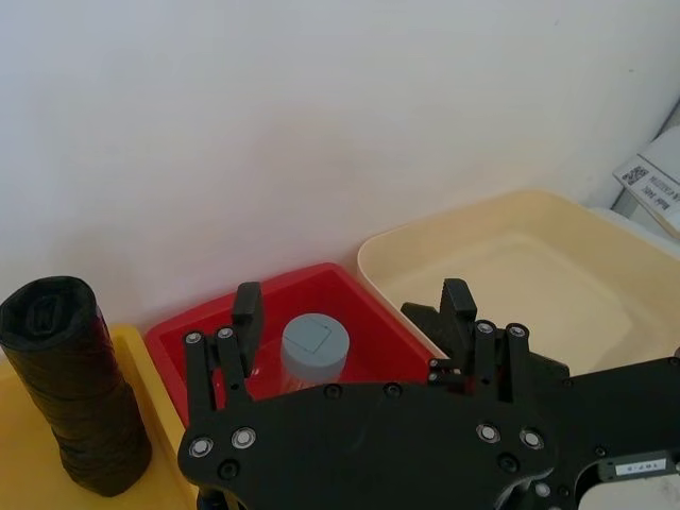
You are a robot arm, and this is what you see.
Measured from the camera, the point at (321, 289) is 0.405 meters away.
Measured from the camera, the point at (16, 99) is 0.197 meters away.
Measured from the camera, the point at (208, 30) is 0.234 meters away.
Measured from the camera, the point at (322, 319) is 0.327 meters away.
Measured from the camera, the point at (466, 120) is 0.435 meters away.
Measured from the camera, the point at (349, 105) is 0.329 meters away.
